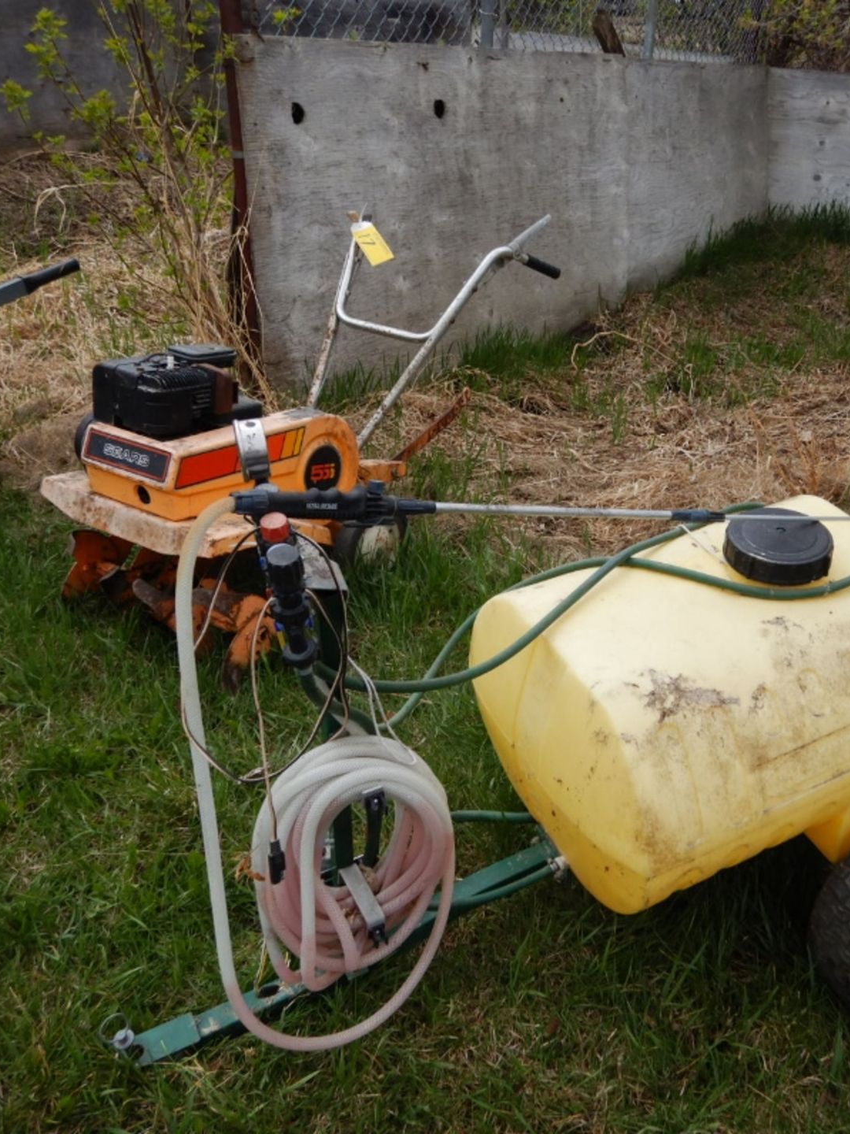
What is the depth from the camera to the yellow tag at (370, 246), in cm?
309.8
